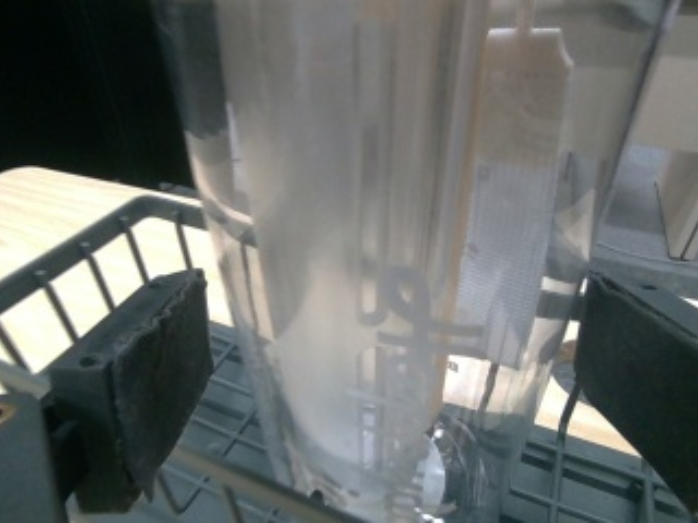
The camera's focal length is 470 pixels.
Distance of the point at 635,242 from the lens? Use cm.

Approximately 149.4 cm

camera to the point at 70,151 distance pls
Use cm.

Approximately 128.9 cm

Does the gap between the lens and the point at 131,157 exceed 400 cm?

No

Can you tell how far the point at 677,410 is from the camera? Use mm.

Approximately 71 mm

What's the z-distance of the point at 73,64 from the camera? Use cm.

Approximately 124.5 cm

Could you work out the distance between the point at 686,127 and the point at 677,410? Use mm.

Approximately 1468 mm

